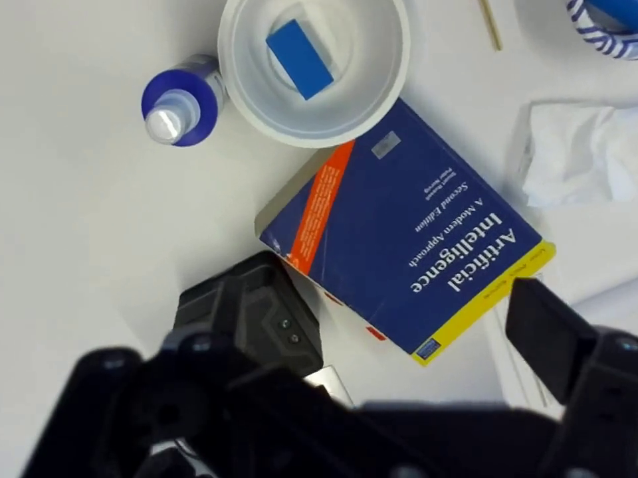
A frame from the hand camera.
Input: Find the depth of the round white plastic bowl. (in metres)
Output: 0.436
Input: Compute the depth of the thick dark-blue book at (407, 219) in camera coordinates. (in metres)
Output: 0.482
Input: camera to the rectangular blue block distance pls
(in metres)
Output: 0.428
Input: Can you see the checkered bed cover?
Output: no
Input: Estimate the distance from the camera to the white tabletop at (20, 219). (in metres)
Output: 0.516
